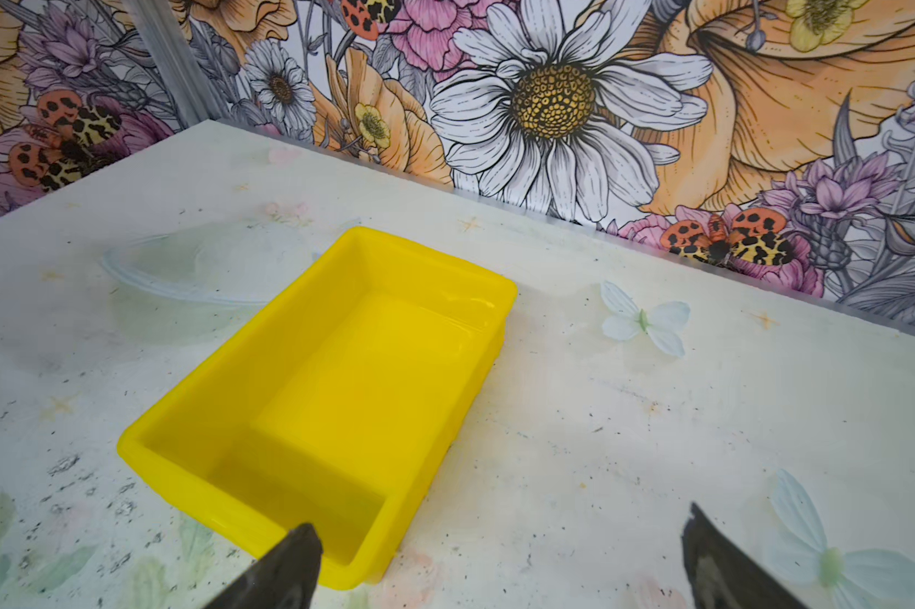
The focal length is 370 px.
1. Pushing it away from the image centre, which direction does the printed butterfly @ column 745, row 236 go: left or right?
Right.
2. Suppose the planner flips the frame vertically. Which side, left or right, holds the printed butterfly?
Right.
3. The shallow yellow plastic bin @ column 309, row 426 lands on which side, right or left, if the image is flipped side-to-side?
Right.
4. If the shallow yellow plastic bin @ column 309, row 426 is the target, which direction of camera turn would worsen the aim, right or left?
Right.
